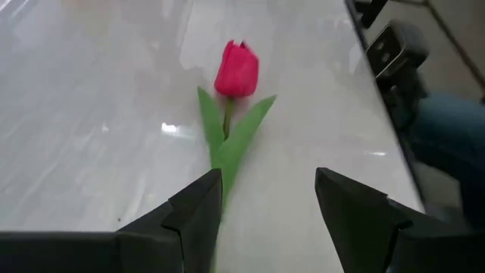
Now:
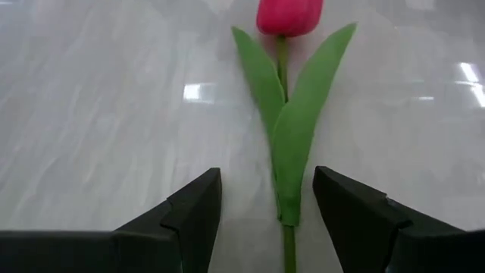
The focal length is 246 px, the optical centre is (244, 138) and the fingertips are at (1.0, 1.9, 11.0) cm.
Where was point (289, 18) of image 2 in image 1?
[236, 86]
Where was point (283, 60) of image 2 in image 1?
[228, 113]
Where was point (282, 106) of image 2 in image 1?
[221, 144]
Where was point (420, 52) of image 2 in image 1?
[321, 117]
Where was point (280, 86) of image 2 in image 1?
[220, 133]
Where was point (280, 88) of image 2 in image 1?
[222, 133]
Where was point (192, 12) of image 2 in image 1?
[171, 73]
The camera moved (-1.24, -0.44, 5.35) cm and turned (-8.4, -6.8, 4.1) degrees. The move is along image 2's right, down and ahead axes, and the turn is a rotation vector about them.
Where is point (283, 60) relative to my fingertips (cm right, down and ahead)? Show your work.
Match in image 1: (228, 113)
Lens distortion: small
With the camera's turn undone = (228, 113) rotated by (8.4, 6.8, -4.1) degrees = (254, 76)
Parallax in x = 254 - 283 = -29 px
Pixels from centre = 254 - 244 = 10 px
Depth = (focal length · move right - pixels from centre · move ahead) / parallax = (246 · (-1.24) - 10 · 5.35) / (-29) = (-305.04 - 53.5) / (-29) = -358.54 / (-29) = 12.4 cm
Right of the camera = (x - centre x) · depth / focal length = (283 - 244) · 12.4 / 246 = 2.0 cm
Down from the camera = (y - centre y) · depth / focal length = (60 - 138) · 12.4 / 246 = -3.9 cm
From the fingertips = (right, down, depth) - fingertips = (2.0, -3.9, 12.4) - (1.0, 1.9, 11.0) = (1.0, -5.8, 1.4) cm
Between the fingers? no
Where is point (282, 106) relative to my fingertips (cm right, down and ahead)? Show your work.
Match in image 1: (221, 144)
Lens distortion: small
With the camera's turn undone = (221, 144) rotated by (8.4, 6.8, -4.1) degrees = (249, 108)
Parallax in x = 249 - 282 = -33 px
Pixels from centre = 249 - 244 = 5 px
Depth = (focal length · move right - pixels from centre · move ahead) / parallax = (246 · (-1.24) - 5 · 5.35) / (-33) = (-305.04 - 26.75) / (-33) = -331.79 / (-33) = 10.1 cm
Right of the camera = (x - centre x) · depth / focal length = (282 - 244) · 10.1 / 246 = 1.6 cm
Down from the camera = (y - centre y) · depth / focal length = (106 - 138) · 10.1 / 246 = -1.3 cm
From the fingertips = (right, down, depth) - fingertips = (1.6, -1.3, 10.1) - (1.0, 1.9, 11.0) = (0.6, -3.2, -0.9) cm
Between the fingers? no
